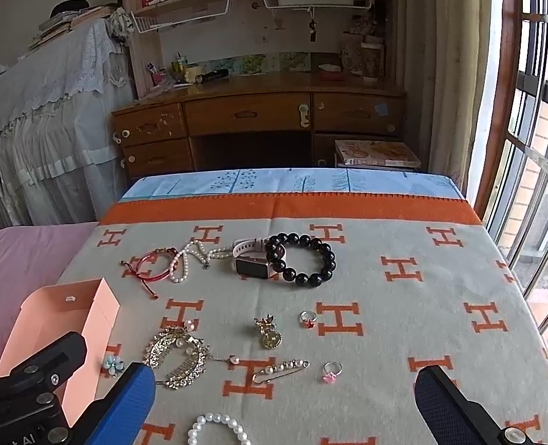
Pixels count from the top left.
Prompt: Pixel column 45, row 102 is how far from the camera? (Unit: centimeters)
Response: around 118.2 centimeters

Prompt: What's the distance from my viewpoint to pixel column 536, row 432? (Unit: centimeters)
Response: around 16.1 centimeters

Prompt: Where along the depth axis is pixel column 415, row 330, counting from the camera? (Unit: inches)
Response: around 11.1 inches

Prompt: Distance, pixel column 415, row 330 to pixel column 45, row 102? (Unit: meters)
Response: around 1.729 meters

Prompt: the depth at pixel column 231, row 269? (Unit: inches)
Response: around 15.0 inches

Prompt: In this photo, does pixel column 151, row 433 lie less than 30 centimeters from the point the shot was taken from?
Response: yep

